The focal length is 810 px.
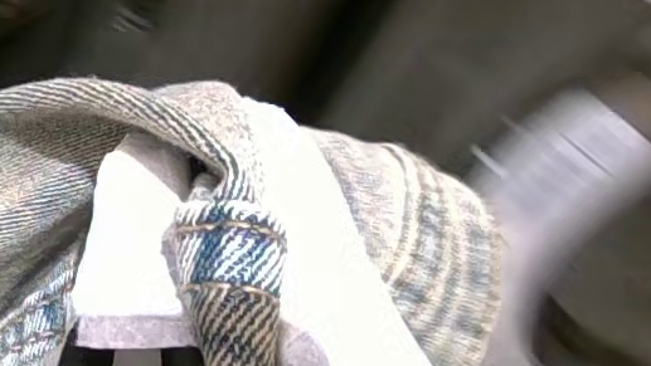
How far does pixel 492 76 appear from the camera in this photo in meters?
0.45

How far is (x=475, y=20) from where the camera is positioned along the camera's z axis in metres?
0.42

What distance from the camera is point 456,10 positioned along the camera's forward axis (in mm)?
423

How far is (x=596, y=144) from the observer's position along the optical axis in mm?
481

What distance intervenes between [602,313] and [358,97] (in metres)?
0.28

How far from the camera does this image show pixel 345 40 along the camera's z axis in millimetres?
486

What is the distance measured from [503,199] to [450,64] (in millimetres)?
105

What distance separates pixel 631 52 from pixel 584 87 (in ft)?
0.10

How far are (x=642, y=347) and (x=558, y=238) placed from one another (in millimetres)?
195

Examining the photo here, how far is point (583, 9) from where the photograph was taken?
408mm

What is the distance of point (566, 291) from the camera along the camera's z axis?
61.8 cm

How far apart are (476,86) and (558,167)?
7.6cm

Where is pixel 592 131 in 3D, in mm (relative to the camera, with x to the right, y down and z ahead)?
(136, -28, 472)

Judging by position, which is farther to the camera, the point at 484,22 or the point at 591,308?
the point at 591,308

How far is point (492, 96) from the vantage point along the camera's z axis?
1.509ft

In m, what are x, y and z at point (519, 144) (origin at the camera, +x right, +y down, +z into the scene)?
(0.103, -0.023, 0.485)

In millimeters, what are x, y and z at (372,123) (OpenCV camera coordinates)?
(25, -36, 503)

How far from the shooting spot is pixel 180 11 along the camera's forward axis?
0.48m

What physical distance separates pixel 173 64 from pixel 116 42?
0.135 ft
